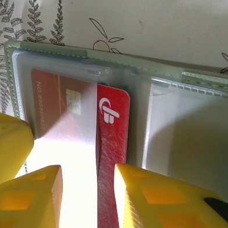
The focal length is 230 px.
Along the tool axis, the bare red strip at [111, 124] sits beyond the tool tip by 6 mm.
